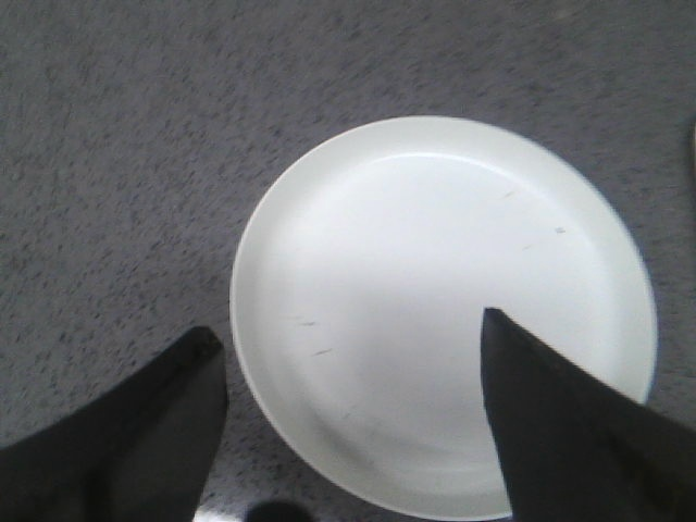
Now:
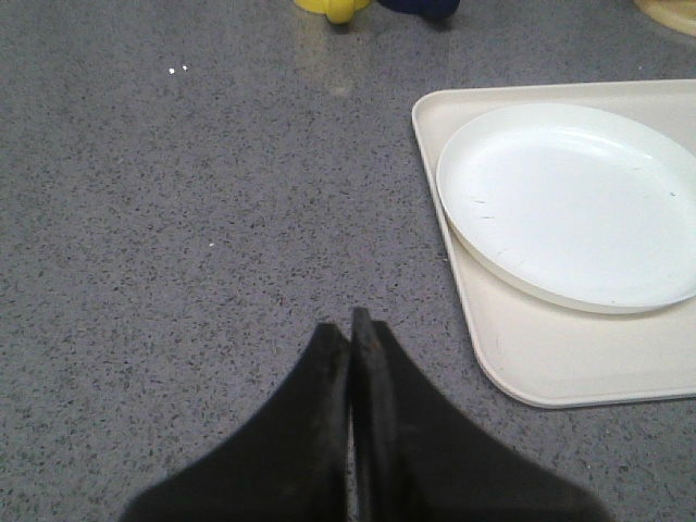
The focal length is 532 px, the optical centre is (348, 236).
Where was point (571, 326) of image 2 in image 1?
out of view
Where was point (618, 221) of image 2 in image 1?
out of view
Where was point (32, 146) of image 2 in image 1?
[177, 81]
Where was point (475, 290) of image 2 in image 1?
out of view
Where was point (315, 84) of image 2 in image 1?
[556, 27]
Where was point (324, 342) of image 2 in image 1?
on the gripper
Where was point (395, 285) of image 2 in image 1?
hidden
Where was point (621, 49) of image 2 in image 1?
out of view
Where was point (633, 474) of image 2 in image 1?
out of view
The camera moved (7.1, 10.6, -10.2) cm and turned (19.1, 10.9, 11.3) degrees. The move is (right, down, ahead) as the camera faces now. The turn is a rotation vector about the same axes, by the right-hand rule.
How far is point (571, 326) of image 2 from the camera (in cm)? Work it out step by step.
In image 1: out of view, so can't triangulate
Estimated depth ≈ 29.9 cm
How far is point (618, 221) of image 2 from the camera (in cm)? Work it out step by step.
In image 1: out of view, so can't triangulate
Estimated depth ≈ 35.1 cm
